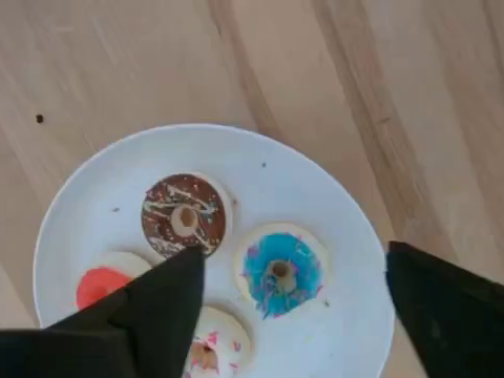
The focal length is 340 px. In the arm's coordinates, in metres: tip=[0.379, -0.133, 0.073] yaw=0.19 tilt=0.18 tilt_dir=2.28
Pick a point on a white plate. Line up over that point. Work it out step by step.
White plate: at (343, 227)
Where the gripper would land: (292, 204)
Gap right in the picture ≈ 0.026 m
Gap up in the picture ≈ -0.011 m
Picture right, in the arm's axes = (cos(yaw), sin(yaw)) = (cos(0.19), sin(0.19)) = (0.982, 0.189)
Picture up, in the arm's axes = (-sin(yaw), cos(yaw)) = (-0.189, 0.982)
Move = gap right × picture right + gap up × picture up = 0.026 × (0.982, 0.189) + (-0.011) × (-0.189, 0.982) = (0.028, -0.006) m
New position = tip + move = (0.379, -0.133) + (0.028, -0.006) = (0.407, -0.139) m
Distance to move = √(0.028² + (-0.006)²) = 0.029 m
Lined up before moving (within 0.02 m)? 0.029 ≥ 0.02, so no
